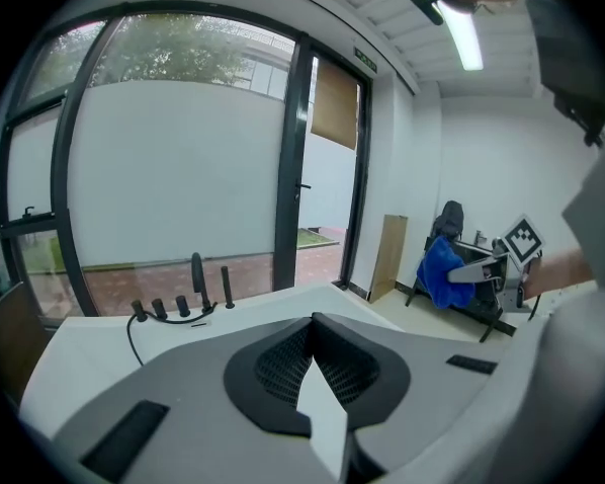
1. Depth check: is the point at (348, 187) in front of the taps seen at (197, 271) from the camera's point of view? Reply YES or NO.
NO.
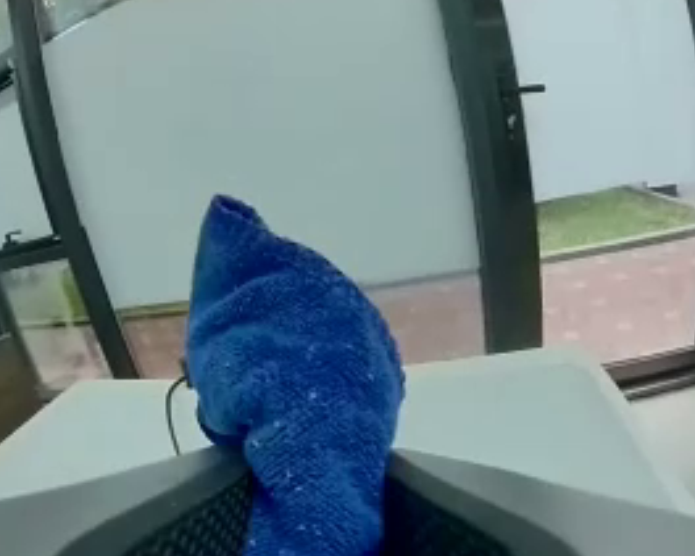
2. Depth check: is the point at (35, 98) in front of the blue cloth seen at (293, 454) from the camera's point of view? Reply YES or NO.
NO.
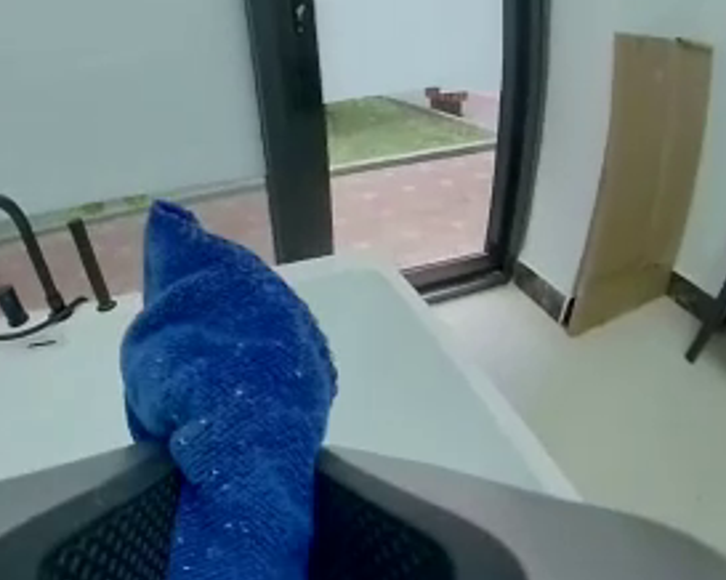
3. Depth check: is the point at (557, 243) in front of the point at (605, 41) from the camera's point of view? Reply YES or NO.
NO.
